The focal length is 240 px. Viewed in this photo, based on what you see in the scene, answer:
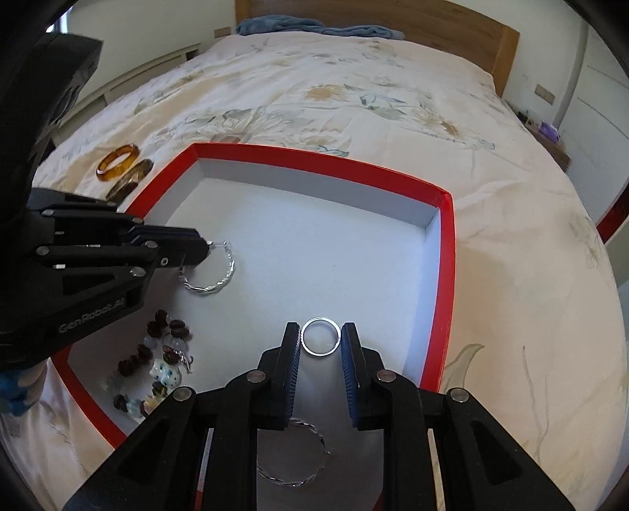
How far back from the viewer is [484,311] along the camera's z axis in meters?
0.127

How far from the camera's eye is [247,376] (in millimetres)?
76

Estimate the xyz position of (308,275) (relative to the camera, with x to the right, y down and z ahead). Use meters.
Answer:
(-0.007, 0.005, 0.144)

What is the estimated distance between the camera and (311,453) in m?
0.094

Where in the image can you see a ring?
(320, 341)

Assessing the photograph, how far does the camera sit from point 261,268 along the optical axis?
0.145 m

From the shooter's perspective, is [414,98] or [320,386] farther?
[414,98]

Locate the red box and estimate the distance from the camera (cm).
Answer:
(443, 299), 10.4 cm

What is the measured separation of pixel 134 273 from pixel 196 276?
0.061m

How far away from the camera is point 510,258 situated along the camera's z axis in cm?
14.5

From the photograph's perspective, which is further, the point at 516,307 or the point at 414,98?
the point at 414,98

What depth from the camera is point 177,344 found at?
0.116 metres

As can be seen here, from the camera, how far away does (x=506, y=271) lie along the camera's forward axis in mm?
140

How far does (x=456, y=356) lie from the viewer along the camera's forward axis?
11.6cm

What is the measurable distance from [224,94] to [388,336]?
45.7cm

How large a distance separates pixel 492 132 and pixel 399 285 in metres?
0.402

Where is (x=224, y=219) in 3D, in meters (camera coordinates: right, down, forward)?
(-0.069, -0.035, 0.163)

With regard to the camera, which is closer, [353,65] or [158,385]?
[158,385]

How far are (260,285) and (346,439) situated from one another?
9.8cm
